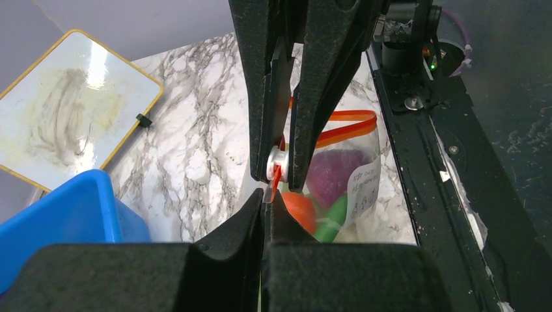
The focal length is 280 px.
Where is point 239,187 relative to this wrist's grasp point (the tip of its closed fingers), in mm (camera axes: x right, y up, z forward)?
(-58, -28, 317)

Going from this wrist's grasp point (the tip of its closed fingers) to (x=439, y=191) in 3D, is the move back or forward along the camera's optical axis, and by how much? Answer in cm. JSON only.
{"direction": "forward", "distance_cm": 22.5}

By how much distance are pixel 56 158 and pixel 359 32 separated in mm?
606

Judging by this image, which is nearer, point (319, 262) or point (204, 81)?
point (319, 262)

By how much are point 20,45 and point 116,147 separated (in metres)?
0.37

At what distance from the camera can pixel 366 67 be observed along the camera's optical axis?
1.712ft

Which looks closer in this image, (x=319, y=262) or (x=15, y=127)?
(x=319, y=262)

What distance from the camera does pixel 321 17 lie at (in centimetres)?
9.2

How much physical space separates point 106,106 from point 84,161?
0.12 m

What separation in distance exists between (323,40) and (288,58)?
22 mm

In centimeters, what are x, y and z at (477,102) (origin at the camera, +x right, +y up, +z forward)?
(30.0, 8.6, 42.0)

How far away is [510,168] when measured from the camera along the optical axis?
1.184ft

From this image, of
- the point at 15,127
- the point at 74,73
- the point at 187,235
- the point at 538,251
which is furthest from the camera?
the point at 74,73

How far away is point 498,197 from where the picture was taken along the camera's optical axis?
1.138 ft

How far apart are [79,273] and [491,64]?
1.895 ft

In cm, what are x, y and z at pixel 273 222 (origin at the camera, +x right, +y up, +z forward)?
(-0.2, -2.2, 9.6)

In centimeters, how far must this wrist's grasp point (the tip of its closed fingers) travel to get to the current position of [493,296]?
31.2

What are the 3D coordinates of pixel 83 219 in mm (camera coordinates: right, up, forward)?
(-308, -95, 441)

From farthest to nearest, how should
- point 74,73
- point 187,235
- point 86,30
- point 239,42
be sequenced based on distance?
1. point 86,30
2. point 74,73
3. point 187,235
4. point 239,42

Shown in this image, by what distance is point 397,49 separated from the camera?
0.44 metres

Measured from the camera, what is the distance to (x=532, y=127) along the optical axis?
1.245 ft

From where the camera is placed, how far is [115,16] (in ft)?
2.35

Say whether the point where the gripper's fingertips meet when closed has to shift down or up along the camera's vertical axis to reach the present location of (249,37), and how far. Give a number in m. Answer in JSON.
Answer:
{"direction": "up", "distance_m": 0.062}

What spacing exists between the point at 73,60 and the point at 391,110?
61.5 cm

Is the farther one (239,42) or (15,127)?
(15,127)

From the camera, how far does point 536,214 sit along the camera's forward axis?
1.073 feet

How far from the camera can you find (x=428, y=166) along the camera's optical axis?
39.5cm
